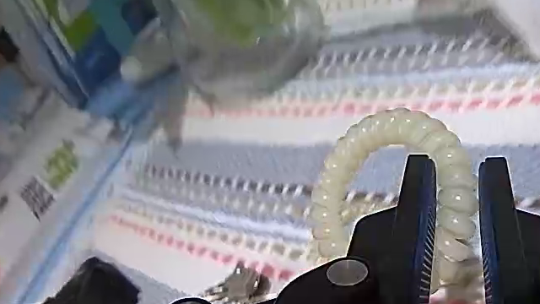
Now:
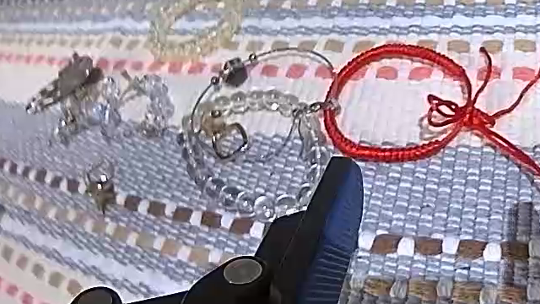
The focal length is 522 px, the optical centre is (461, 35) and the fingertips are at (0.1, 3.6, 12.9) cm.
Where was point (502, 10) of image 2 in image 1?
out of view
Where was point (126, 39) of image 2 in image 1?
[288, 247]
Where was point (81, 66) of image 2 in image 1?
[249, 278]
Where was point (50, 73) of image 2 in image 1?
[215, 271]
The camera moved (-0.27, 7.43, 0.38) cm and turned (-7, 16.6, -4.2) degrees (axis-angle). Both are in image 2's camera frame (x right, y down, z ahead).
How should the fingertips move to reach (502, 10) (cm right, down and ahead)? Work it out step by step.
Match in image 1: out of view, so can't triangulate
Depth by eye: about 21.5 cm
Right of the camera = (x - centre x) * depth / focal length = (502 - 461) * 21.5 / 522 = 1.7 cm
Down from the camera = (y - centre y) * depth / focal length = (10 - 35) * 21.5 / 522 = -1.0 cm
From the fingertips = (right, down, depth) - fingertips = (1.7, -1.0, 21.5) - (0.1, 3.6, 12.9) = (1.6, -4.6, 8.6) cm
If I closed now, would that point be between the fingertips? no
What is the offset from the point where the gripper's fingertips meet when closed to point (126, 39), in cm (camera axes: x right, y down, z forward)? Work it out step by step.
Match in image 1: (288, 247)
Lens distortion: too large to triangulate
Depth by eye: about 22.9 cm
Right of the camera: about -17.4 cm
Down from the camera: about 0.2 cm
From the fingertips = (right, down, depth) - fingertips = (-17.4, 0.2, 22.9) - (0.1, 3.6, 12.9) = (-17.5, -3.4, 10.0) cm
If I closed now, would that point be between the fingertips? no
